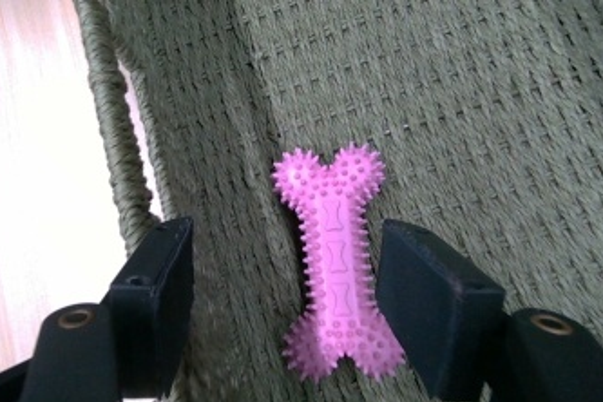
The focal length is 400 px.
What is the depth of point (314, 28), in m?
0.246
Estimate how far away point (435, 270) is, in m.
0.076
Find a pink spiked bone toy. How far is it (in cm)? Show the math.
Pixel: (339, 330)
Edge pixels: (324, 166), (343, 355)
Size in the image = √((343 − 324)² + (355 − 166)²) = 190 px
Real size ≈ 9.2 cm
Distance from the camera = focal length × real size ÷ size in the image = 400 × 9.2 ÷ 190 = 19.4 cm
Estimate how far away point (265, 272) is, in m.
0.224
